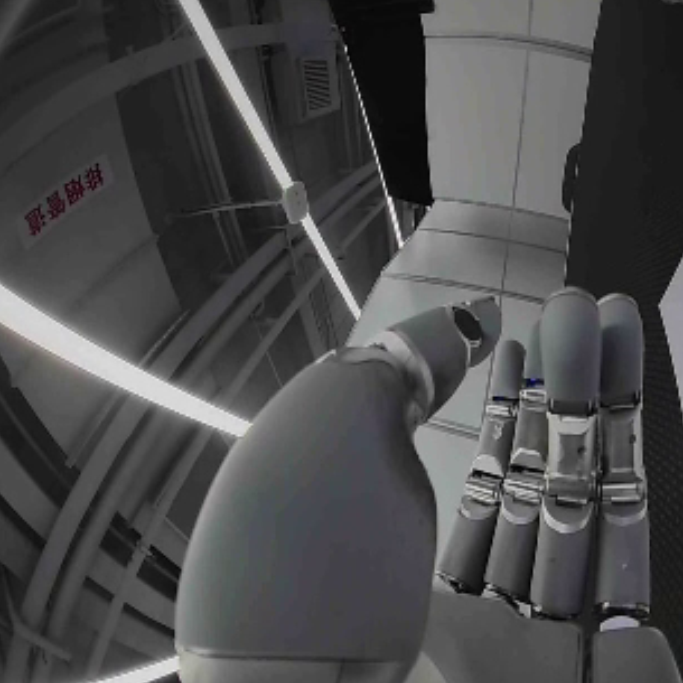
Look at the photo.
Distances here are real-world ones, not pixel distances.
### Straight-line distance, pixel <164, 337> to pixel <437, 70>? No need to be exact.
2.1 metres

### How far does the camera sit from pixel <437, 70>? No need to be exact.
1.3 metres

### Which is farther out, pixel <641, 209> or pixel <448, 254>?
Pixel <448, 254>

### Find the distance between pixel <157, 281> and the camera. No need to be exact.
2.1 metres

